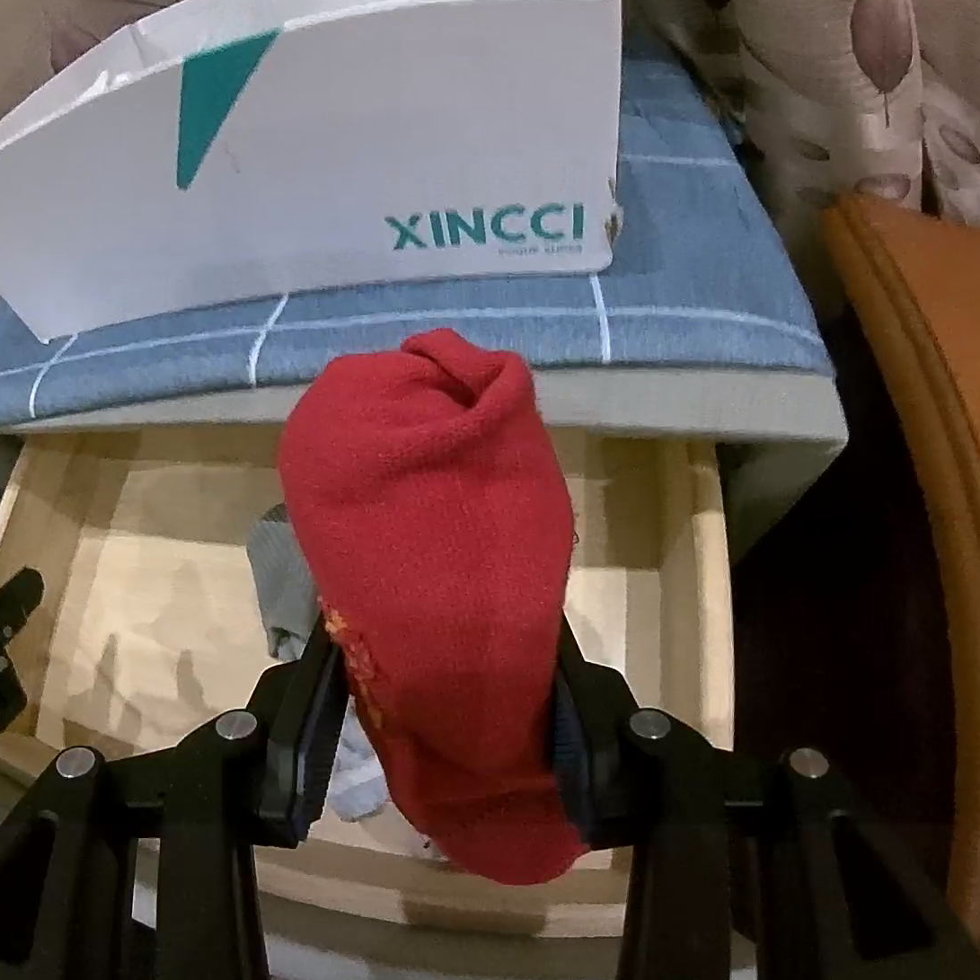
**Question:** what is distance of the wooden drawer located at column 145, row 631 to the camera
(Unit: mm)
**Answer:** It's 304 millimeters away.

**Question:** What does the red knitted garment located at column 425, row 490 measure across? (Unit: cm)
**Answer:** About 4.0 centimeters, judging by the image.

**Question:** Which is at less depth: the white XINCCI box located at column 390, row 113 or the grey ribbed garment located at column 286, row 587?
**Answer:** The white XINCCI box is nearer.

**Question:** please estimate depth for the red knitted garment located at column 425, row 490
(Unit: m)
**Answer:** 0.083 meters.

